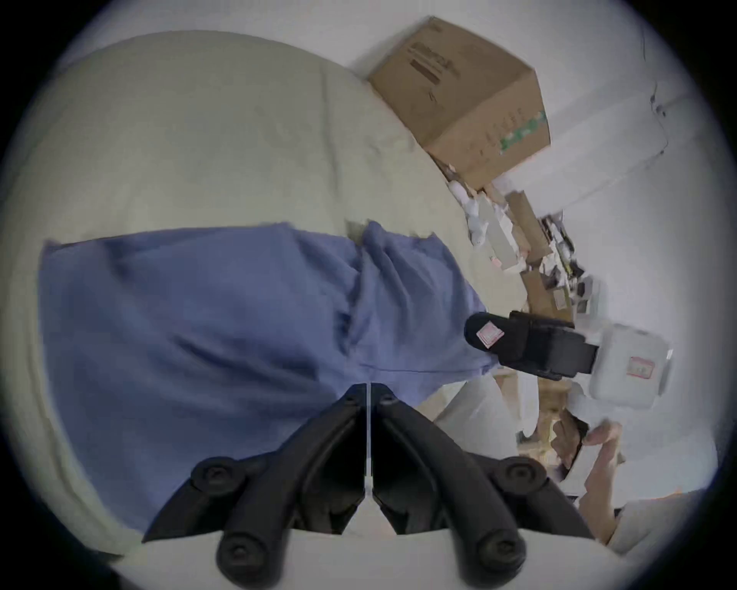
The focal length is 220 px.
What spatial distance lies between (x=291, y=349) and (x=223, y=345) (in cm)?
4.5

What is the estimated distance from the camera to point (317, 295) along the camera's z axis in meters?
0.16

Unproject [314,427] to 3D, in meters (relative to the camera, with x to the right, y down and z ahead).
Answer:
(-0.020, 0.048, 0.069)

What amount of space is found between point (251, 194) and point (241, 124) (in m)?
0.12

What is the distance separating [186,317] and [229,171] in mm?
139

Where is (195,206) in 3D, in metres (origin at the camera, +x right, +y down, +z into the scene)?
(-0.134, -0.070, 0.125)

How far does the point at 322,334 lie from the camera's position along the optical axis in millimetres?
156

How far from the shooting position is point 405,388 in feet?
0.62

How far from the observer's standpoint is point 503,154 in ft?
2.23

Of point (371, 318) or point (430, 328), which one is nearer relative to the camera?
point (371, 318)

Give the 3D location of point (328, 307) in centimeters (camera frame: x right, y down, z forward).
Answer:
(-3.1, 0.9, 16.8)

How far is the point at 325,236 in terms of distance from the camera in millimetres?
186

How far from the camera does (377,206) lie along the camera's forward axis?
27.4cm

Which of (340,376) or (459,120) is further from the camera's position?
(459,120)

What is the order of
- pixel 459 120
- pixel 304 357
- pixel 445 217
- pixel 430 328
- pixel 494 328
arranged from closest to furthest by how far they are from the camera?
pixel 304 357, pixel 494 328, pixel 430 328, pixel 445 217, pixel 459 120

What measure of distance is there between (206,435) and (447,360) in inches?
8.70

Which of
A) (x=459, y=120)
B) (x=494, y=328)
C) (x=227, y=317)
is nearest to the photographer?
(x=227, y=317)

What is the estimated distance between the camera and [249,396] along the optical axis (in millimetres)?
109

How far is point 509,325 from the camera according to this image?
17.1 centimetres

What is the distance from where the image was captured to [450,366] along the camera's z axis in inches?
8.62

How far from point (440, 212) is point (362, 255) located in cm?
31.0

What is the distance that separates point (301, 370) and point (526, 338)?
0.18 meters

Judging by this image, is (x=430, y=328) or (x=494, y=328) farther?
(x=430, y=328)
